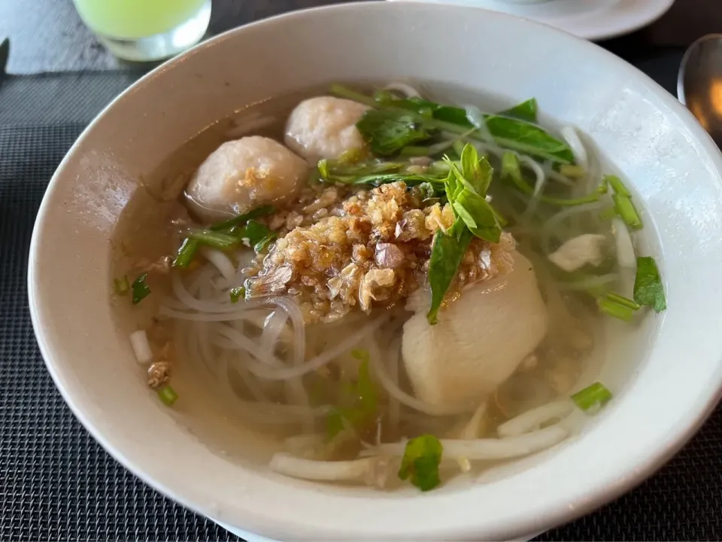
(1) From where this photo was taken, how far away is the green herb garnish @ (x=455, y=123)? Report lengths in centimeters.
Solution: 24 cm.
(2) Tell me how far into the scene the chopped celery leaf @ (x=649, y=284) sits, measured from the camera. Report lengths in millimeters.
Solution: 203 mm.
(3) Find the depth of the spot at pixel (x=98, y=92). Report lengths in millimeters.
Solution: 277 mm.
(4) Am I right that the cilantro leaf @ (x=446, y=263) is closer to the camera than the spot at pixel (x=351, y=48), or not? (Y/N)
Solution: Y.
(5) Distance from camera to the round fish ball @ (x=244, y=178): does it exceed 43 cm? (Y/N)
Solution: N.
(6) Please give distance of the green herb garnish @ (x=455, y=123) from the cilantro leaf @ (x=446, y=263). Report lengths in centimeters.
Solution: 7 cm.
